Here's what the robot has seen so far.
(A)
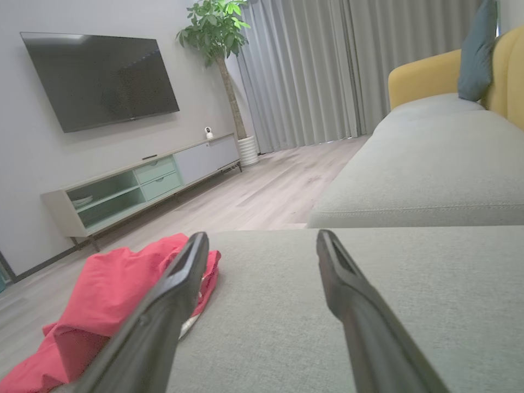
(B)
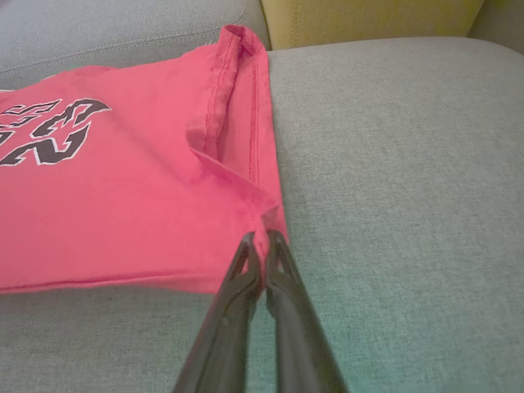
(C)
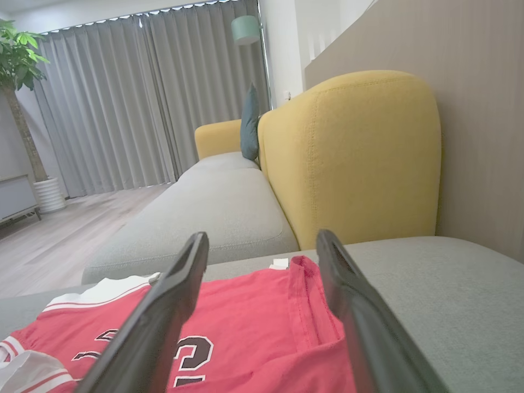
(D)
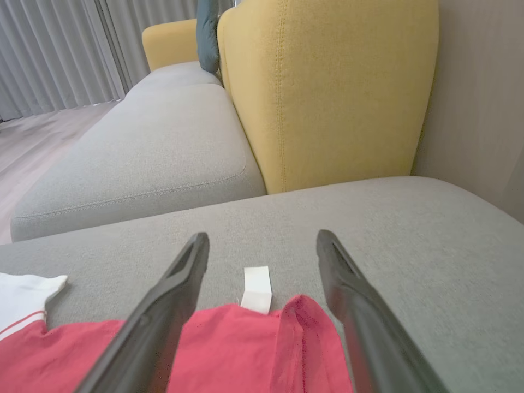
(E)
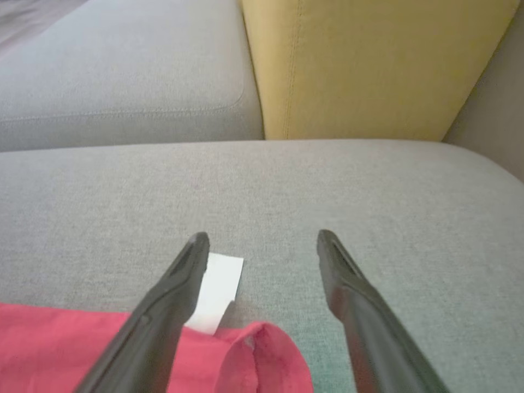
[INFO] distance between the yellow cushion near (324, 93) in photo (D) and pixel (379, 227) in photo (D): 0.247 metres
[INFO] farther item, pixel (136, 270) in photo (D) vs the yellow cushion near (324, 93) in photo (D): The yellow cushion near (324, 93) in photo (D)
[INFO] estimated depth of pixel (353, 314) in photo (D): 0.077 metres
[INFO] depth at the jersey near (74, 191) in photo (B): 0.185 metres
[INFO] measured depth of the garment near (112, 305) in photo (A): 0.296 metres
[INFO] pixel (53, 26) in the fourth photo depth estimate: 2.875 metres
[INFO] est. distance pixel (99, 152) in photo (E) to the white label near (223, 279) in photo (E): 0.230 metres
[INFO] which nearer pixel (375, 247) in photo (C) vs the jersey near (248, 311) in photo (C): The jersey near (248, 311) in photo (C)
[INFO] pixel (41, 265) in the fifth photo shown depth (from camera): 0.181 metres
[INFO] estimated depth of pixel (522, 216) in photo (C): 0.432 metres
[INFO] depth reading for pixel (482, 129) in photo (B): 0.217 metres
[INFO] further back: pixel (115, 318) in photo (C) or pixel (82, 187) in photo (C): Pixel (82, 187) in photo (C)
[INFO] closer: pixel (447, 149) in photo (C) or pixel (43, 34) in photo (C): Pixel (447, 149) in photo (C)
